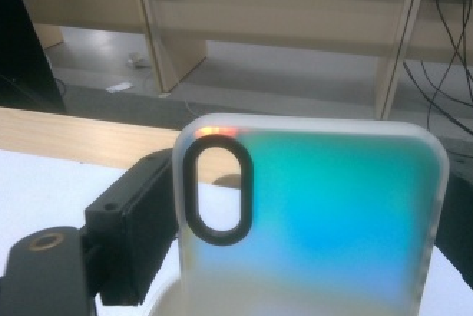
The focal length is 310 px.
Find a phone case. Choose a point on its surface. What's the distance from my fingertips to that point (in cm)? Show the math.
Where the fingertips would meet: at (295, 162), depth ≈ 11.2 cm
Phone case: at (324, 252), depth ≈ 8.3 cm
Ahead = object depth − fingertip depth = 8.3 − 11.2 = -2.9 cm
Right of the fingertips ≈ 0.5 cm
Down from the fingertips ≈ 2.2 cm
Straight-line distance = √(ahead² + right² + down²) = √((-2.9)² + 0.5² + 2.2²) = 3.7 cm
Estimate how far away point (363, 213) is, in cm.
7.9
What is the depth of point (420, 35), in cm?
128.6
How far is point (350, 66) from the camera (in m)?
2.054
